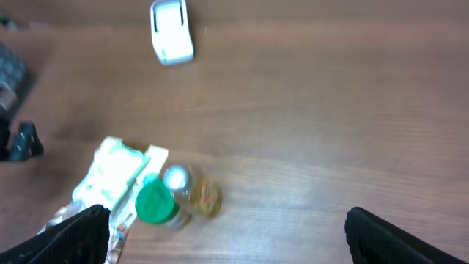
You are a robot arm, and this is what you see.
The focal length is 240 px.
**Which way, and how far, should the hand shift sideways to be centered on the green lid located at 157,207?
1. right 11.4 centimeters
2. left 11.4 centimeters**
2

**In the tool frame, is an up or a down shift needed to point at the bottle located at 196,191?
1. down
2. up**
1

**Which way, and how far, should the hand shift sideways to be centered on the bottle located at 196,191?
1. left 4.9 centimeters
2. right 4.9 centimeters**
1

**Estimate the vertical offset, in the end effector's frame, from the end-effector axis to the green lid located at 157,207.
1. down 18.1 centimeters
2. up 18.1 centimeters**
1

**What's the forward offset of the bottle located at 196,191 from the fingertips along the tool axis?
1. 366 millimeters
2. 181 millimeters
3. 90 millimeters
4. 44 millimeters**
2

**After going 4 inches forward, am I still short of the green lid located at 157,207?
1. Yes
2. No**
1

